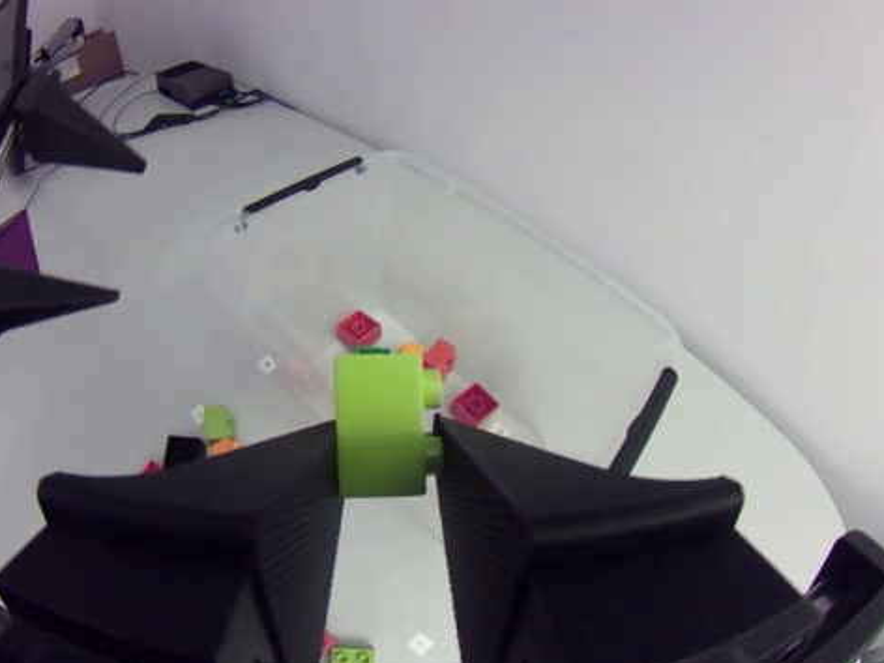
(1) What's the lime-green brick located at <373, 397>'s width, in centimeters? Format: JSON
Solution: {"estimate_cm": 2.0}
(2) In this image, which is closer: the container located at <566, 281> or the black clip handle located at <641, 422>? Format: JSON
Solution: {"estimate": "black clip handle"}
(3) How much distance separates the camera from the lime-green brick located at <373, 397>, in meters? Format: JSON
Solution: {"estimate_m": 0.092}
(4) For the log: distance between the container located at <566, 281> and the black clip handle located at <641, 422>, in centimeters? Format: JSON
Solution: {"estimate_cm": 12.1}
